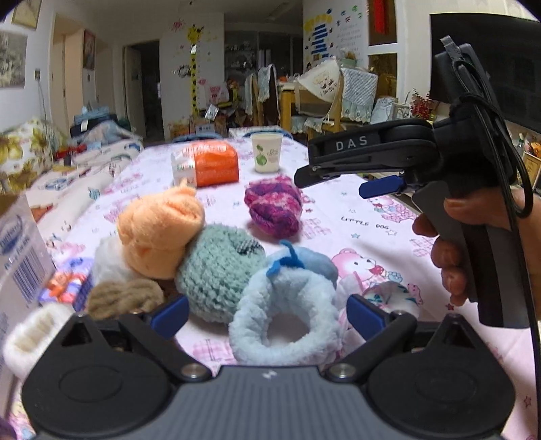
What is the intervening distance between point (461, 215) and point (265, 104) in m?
2.223

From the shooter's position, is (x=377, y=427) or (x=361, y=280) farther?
(x=361, y=280)

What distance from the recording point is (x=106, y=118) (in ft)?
4.436

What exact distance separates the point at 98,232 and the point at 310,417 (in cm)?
34.9

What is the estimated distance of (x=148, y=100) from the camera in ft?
11.116

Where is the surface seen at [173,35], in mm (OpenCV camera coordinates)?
(-1359, -2898, 2555)

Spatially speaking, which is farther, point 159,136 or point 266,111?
point 159,136

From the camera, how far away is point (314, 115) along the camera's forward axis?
1865 millimetres

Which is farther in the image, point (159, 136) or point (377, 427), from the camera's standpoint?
point (159, 136)

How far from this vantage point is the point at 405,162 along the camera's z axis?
0.411 feet

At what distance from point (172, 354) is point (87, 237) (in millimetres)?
305

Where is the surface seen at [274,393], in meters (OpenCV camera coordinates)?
(0.001, 0.037, 0.052)

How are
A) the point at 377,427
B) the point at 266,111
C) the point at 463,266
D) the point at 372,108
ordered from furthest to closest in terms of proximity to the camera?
the point at 266,111
the point at 372,108
the point at 463,266
the point at 377,427

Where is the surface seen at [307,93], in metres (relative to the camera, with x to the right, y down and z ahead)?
(0.287, -1.072, 1.645)

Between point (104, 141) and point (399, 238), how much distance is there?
5.637 ft

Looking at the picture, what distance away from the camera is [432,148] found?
0.348ft

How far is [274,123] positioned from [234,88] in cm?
178.3

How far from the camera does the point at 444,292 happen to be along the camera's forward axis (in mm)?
194

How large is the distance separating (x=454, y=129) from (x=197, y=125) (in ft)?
12.429

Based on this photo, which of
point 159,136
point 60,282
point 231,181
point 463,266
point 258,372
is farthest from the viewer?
point 159,136

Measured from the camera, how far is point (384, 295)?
19.8 cm

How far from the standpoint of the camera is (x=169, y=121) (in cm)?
326.2

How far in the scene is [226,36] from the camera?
10.161ft
